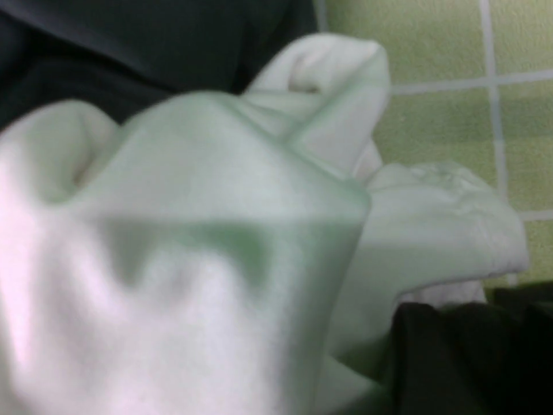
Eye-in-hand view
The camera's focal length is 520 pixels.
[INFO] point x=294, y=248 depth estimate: 6.8 cm
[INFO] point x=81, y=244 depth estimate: 6.4 cm
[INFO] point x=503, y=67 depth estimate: 14.6 cm
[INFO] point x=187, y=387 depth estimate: 6.0 cm
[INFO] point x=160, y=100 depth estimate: 10.6 cm
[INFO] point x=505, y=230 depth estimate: 12.2 cm
